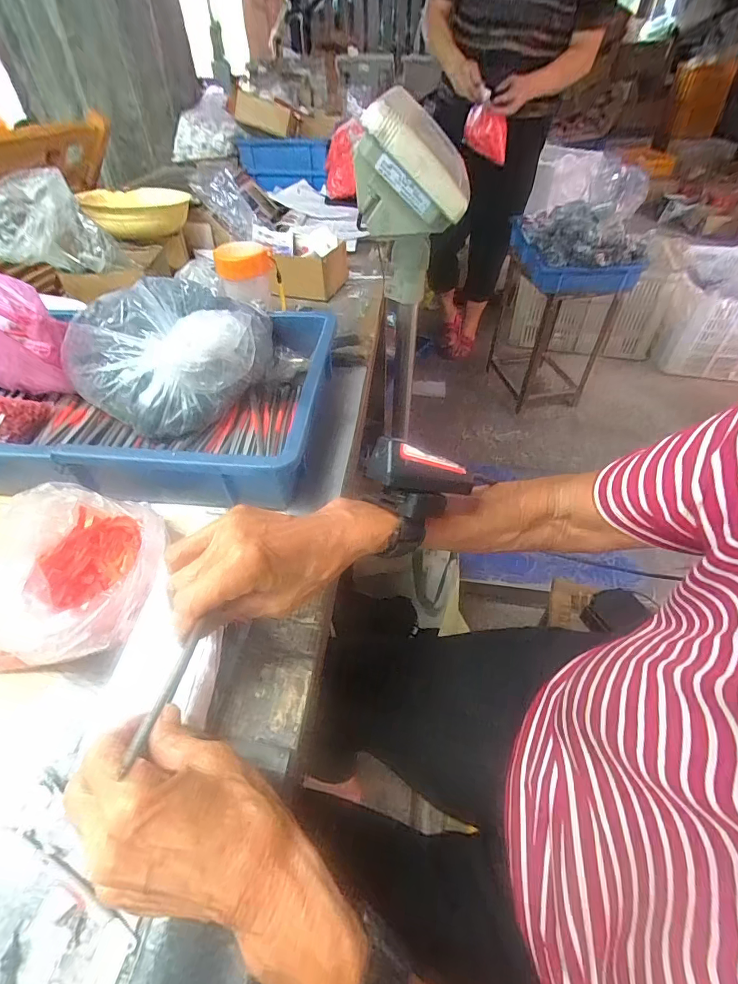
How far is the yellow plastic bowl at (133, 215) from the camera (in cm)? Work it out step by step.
Endpoints: (76, 198), (191, 198)
Actual size ≈ 22.2 cm
Size in pixels = 191 - 76 = 115 px
Focal length ≈ 430 px
Distance from the camera = focal length * actual size / size in pixels = 430 * 22.2 / 115 = 83.0 cm
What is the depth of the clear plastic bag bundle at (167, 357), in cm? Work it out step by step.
Endpoints: (62, 357), (272, 357)
Actual size ≈ 20.7 cm
Size in pixels = 272 - 62 = 210 px
Distance from the camera = focal length * actual size / size in pixels = 430 * 20.7 / 210 = 42.4 cm
